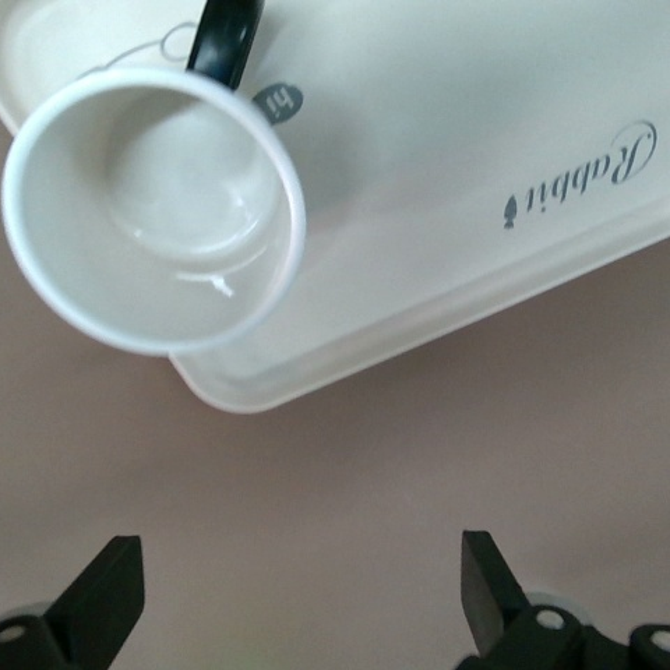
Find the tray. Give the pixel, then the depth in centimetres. (517, 113), 26.0 cm
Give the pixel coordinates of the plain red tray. I'd need a view that shows the plain red tray, and this one doesn't.
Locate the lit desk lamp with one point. No lit desk lamp in view, so I can't say.
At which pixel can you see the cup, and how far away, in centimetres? (155, 211), 25.7 cm
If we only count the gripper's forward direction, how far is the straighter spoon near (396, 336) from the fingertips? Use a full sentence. I can't tell, because I don't see any straighter spoon.
